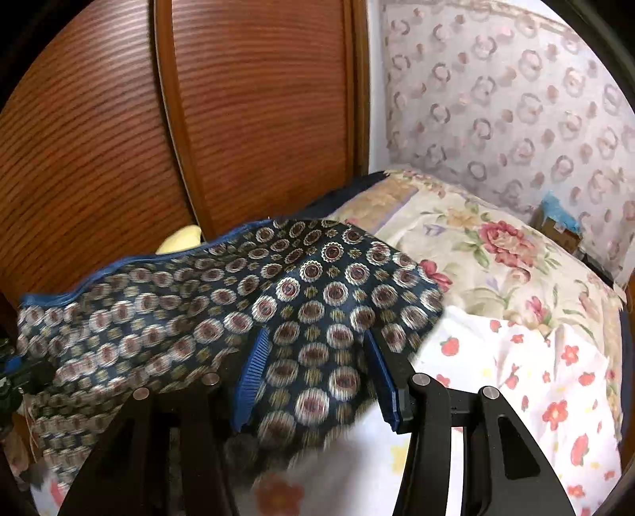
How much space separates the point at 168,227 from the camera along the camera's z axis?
63.0 centimetres

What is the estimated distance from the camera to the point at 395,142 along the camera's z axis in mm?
1364

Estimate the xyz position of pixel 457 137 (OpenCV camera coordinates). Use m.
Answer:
(0.788, -0.742, 1.065)

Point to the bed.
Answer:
[516, 389]

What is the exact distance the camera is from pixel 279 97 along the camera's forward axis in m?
0.662

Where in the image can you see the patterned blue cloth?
(301, 301)

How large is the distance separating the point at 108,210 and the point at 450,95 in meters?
1.549

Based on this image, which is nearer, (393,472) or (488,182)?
(393,472)

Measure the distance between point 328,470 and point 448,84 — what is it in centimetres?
156.4

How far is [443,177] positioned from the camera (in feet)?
4.203

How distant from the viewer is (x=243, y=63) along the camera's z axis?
1.639 feet

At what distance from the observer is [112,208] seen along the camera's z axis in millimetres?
472

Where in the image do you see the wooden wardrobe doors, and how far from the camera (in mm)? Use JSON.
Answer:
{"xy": [254, 118], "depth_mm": 643}

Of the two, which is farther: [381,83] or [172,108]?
[381,83]

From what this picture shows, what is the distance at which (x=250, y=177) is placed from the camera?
754mm

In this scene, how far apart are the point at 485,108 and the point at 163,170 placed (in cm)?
142.0

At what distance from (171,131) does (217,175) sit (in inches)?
8.05

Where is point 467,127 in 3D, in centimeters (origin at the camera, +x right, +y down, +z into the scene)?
(81.6, -77.1, 97.7)

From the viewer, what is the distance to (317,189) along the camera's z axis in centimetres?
101.7

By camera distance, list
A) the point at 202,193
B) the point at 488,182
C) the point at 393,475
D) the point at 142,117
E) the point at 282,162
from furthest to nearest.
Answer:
the point at 488,182 → the point at 282,162 → the point at 202,193 → the point at 142,117 → the point at 393,475
